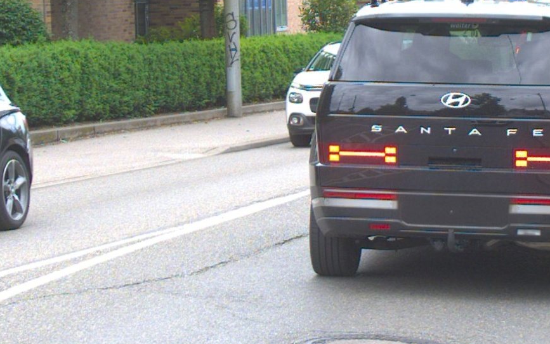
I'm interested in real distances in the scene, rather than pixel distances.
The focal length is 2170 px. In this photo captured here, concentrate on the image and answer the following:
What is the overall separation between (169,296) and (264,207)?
6013 mm

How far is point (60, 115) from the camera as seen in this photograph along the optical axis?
104 feet

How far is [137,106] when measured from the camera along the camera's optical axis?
35.2 m

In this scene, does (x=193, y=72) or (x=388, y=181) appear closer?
(x=388, y=181)

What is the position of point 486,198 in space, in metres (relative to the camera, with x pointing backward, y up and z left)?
(-11.97, -0.15, -1.15)

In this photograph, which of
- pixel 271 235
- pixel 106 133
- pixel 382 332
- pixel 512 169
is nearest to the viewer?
pixel 382 332

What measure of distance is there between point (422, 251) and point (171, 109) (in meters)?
24.6

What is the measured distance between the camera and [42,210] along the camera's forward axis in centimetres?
1712

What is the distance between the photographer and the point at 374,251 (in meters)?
13.1

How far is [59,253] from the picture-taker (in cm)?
1495

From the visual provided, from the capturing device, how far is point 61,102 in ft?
104

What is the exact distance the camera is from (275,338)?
36.4 ft

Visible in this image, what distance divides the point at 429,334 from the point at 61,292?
2.50 meters

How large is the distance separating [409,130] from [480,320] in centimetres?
111

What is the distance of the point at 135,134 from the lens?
33.5 metres

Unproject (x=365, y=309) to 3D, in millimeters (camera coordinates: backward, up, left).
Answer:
(-12163, -759, -498)

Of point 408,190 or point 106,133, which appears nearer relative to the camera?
point 408,190

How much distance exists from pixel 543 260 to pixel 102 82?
21440mm

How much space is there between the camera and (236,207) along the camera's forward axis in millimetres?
18752

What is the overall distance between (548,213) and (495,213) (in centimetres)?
31

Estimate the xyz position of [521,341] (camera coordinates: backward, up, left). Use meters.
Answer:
(-11.26, -0.86, -1.26)

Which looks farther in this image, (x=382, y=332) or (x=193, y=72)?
(x=193, y=72)

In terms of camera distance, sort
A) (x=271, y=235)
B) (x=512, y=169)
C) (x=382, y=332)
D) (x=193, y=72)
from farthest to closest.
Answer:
(x=193, y=72)
(x=271, y=235)
(x=512, y=169)
(x=382, y=332)
